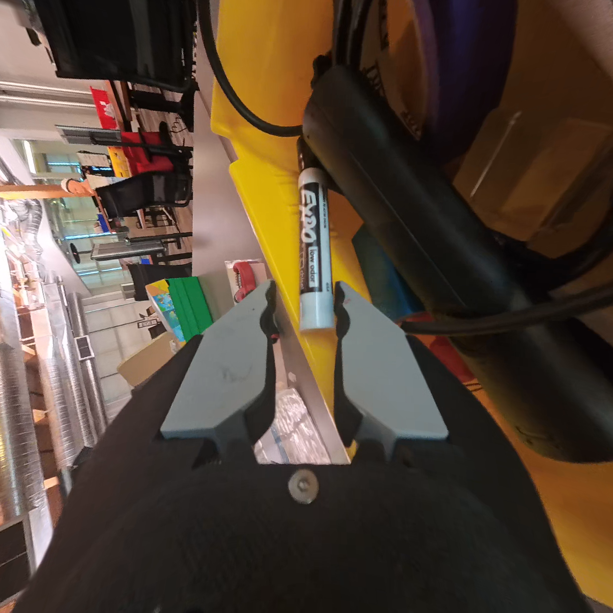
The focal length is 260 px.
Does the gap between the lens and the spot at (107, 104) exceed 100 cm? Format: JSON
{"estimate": true}
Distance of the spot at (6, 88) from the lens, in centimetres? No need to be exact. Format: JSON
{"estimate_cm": 465}
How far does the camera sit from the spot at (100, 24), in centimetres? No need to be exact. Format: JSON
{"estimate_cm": 126}
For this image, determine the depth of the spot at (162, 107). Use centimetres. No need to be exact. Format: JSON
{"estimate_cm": 220}
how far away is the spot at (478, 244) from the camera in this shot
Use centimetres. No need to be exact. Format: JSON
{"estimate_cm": 9}
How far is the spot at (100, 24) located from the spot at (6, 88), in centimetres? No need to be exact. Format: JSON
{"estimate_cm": 612}
